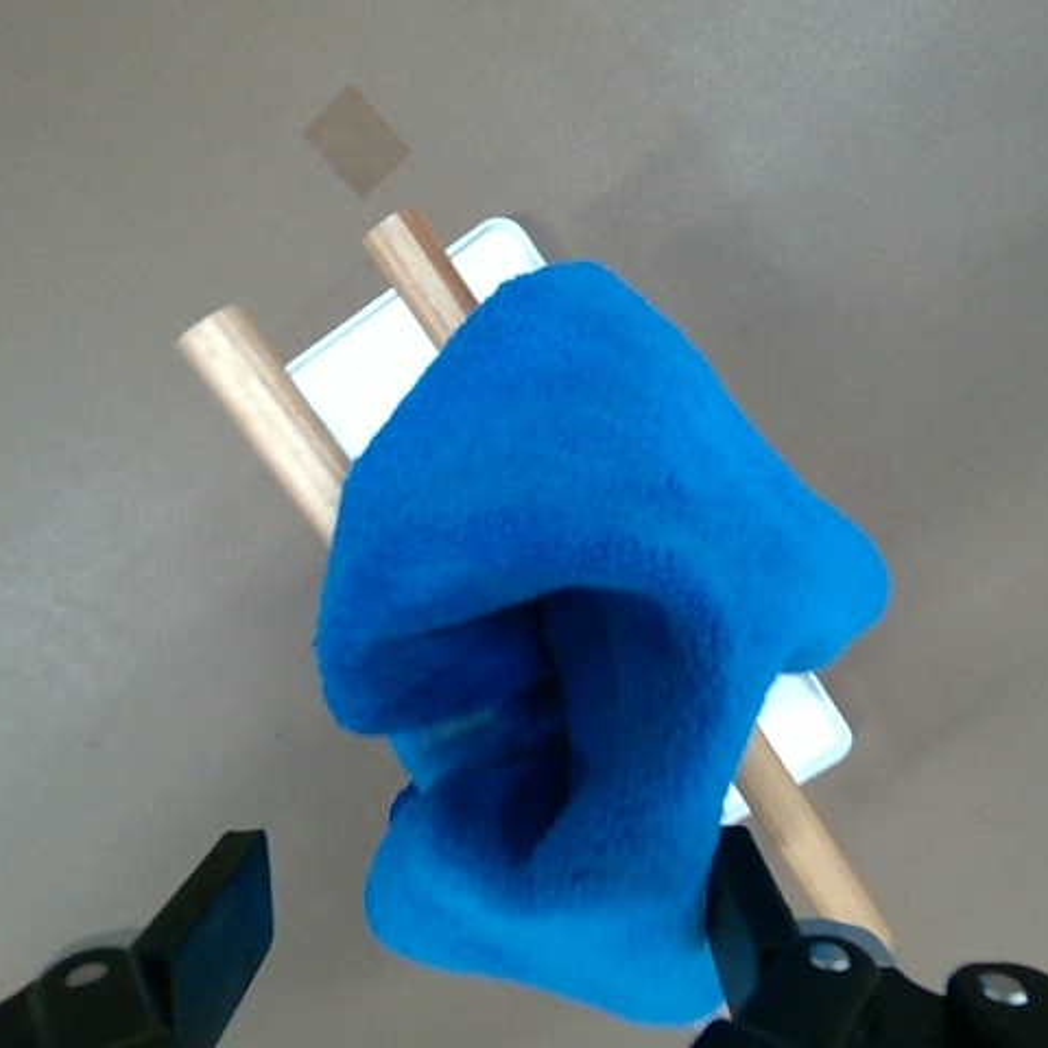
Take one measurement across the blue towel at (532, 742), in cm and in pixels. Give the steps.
Real span ~ 14.2 cm
Edges: (439, 967), (696, 350)
Span in pixels = sqrt((696 - 439)**2 + (967 - 350)**2) = 668 px
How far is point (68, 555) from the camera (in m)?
0.32
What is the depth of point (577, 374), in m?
0.15
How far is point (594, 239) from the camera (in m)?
0.30
